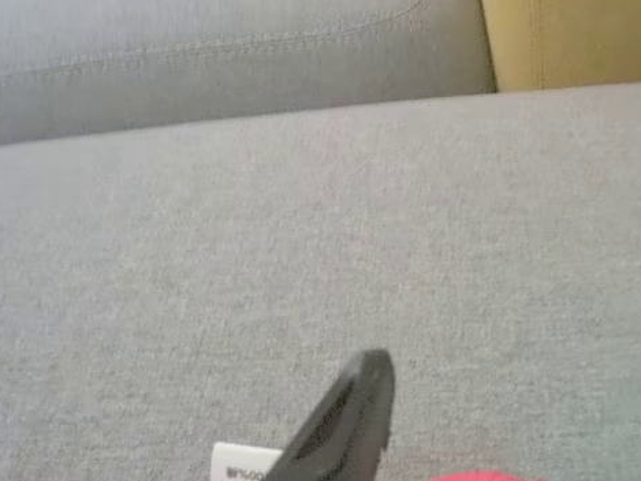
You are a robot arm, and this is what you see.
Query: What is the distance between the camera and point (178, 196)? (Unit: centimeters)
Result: 31.4
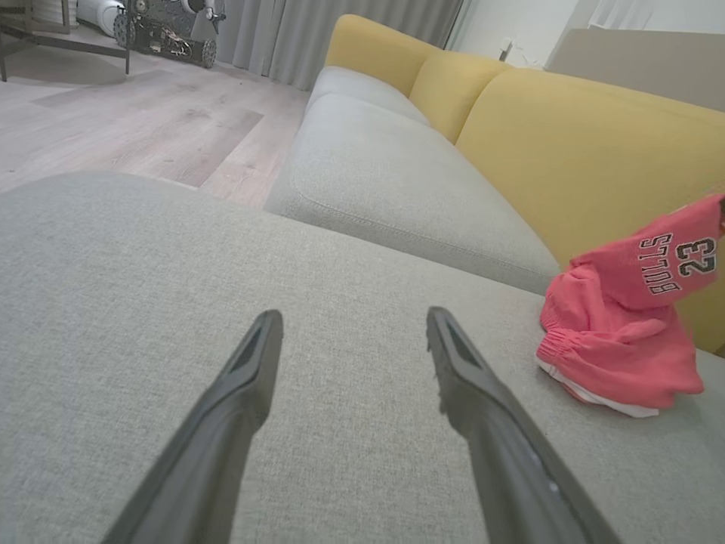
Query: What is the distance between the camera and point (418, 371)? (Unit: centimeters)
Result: 25.9
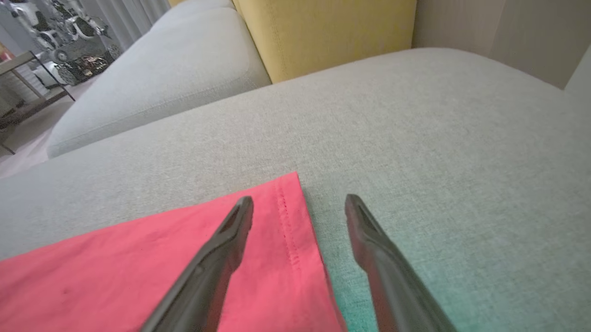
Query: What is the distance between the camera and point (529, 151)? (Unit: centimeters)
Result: 16.2
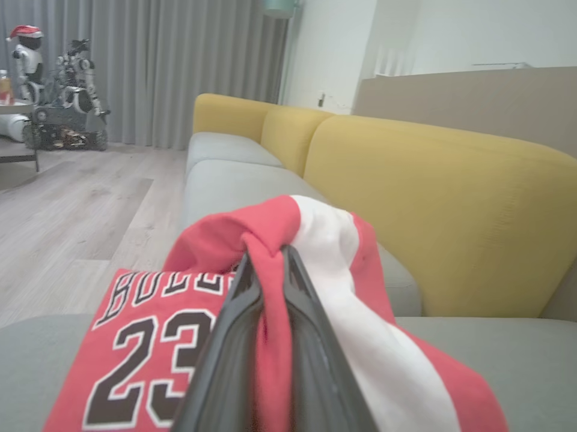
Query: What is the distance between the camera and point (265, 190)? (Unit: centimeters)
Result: 104.4
